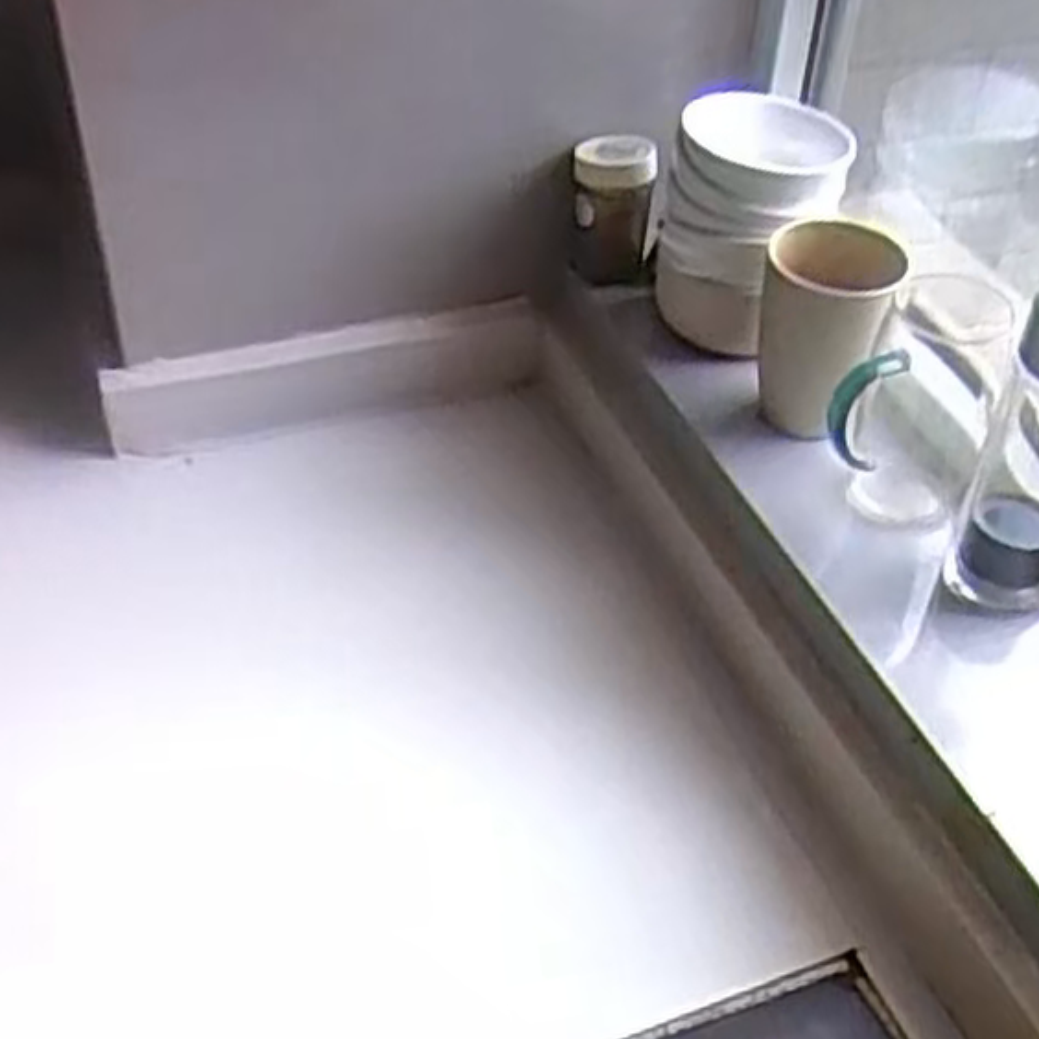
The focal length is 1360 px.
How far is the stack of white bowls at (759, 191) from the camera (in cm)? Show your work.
Edge pixels: (780, 95), (699, 350)
Physical size ≈ 16.2 cm
Apparent size = √((780 − 699)² + (350 − 95)²) = 268 px
Distance = focal length × physical size / apparent size = 1360 × 16.2 / 268 = 82.2 cm
